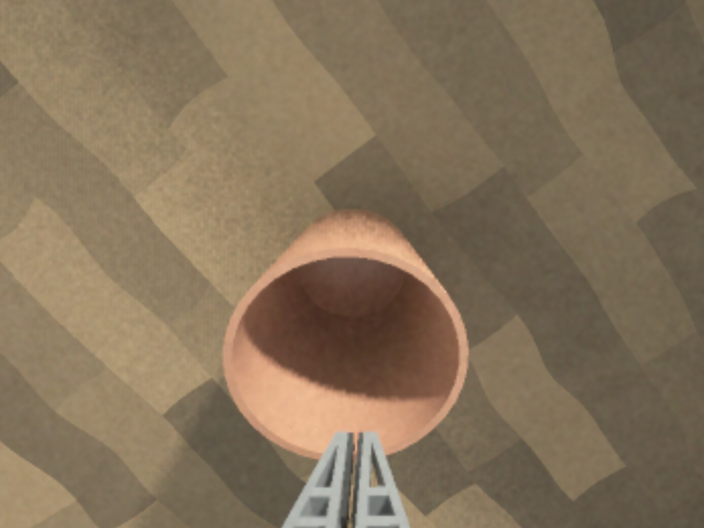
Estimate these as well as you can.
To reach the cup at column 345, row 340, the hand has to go left.
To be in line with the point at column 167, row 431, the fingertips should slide four inches left.
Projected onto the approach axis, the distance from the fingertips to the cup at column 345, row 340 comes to four inches.
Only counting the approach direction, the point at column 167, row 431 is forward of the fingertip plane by five inches.
